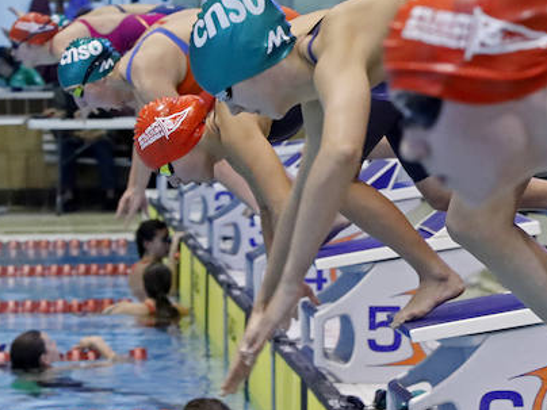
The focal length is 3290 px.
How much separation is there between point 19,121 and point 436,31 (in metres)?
26.5

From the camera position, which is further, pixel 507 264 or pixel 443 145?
pixel 507 264

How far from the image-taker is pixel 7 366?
16351mm

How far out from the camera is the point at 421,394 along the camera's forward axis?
29.5 feet

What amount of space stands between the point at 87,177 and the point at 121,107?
18.5 metres

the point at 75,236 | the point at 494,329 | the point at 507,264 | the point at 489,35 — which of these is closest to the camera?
the point at 489,35

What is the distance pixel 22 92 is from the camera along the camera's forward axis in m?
32.6

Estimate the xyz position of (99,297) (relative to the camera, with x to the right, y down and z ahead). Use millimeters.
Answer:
(-1133, 600, 21448)

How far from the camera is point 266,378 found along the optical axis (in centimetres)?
1430

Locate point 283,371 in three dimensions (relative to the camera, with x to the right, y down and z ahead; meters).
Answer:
(0.04, 0.67, 13.23)

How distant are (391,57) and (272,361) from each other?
10.4 metres

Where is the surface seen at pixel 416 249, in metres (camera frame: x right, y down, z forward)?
(0.42, 0.13, 9.57)

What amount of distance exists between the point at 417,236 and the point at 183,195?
13.9m

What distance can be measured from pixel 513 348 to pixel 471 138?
18.2ft

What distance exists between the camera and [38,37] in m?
16.6

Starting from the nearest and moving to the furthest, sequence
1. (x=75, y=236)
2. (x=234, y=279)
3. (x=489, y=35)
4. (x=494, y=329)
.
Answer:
(x=489, y=35), (x=494, y=329), (x=234, y=279), (x=75, y=236)

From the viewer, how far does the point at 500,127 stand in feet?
11.3

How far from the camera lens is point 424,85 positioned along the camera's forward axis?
3397mm

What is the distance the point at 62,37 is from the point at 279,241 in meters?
8.93

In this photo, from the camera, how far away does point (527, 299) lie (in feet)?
20.9

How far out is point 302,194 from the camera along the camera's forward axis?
6737 millimetres

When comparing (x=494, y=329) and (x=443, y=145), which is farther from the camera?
(x=494, y=329)

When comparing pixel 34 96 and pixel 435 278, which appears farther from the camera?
pixel 34 96
